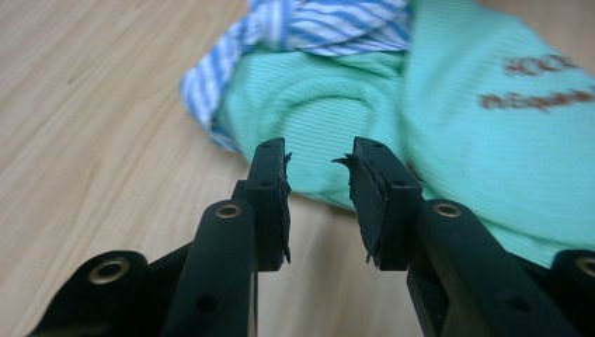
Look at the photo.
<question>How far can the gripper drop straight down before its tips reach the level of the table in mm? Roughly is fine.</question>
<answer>The drop is 30 mm.</answer>
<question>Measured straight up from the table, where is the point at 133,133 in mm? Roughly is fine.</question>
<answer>Its height is 0 mm.</answer>
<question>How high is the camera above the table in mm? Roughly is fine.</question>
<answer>The camera is at 131 mm.</answer>
